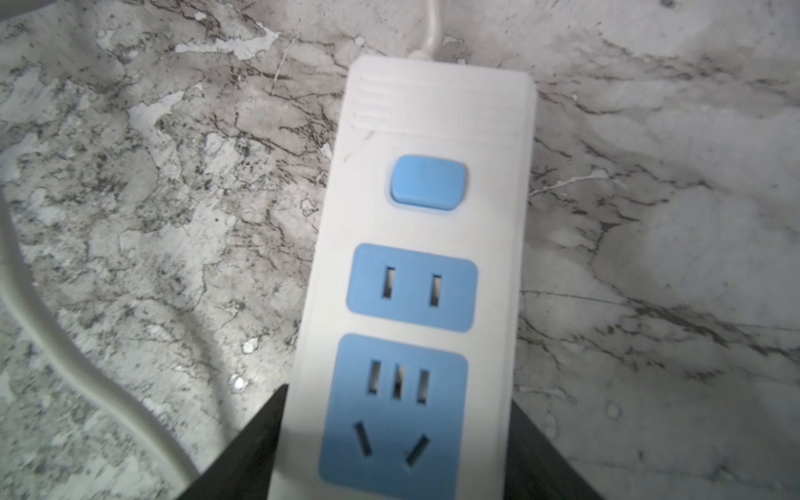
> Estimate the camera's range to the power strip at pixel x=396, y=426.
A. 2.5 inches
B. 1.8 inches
A. 2.5 inches
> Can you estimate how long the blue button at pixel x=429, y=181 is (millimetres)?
19 millimetres
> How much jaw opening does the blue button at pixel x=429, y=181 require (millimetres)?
13 millimetres
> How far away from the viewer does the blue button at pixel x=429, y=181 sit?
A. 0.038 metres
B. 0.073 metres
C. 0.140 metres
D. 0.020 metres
B. 0.073 metres
